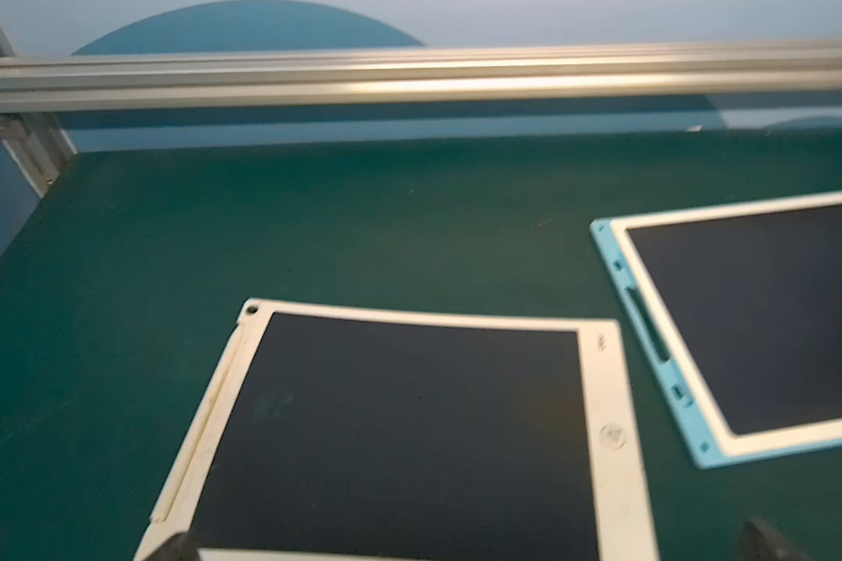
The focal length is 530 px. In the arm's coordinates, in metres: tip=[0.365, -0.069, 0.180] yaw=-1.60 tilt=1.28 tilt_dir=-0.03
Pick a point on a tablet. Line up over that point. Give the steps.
Tablet: at (832, 319)
Spot straight below the gripper: below the image
Offset right in the image ≈ 0.233 m
Offset up in the image ≈ 0.171 m
Image right, in the arm's axes = (cos(yaw), sin(yaw)) = (cos(-1.60), sin(-1.60)) = (-0.029, -1.000)
Image up, in the arm's axes = (-sin(yaw), cos(yaw)) = (1.000, -0.029)
Move = offset right × image right + offset up × image up = 0.233 × (-0.029, -1.000) + 0.171 × (1.000, -0.029) = (0.164, -0.238) m
Target = tip + move = (0.365, -0.069) + (0.164, -0.238) = (0.529, -0.307) m
Length of the move = √(0.164² + (-0.238)²) = 0.289 m
Lined up already (within 0.02 m)? 0.289 ≥ 0.02, so no
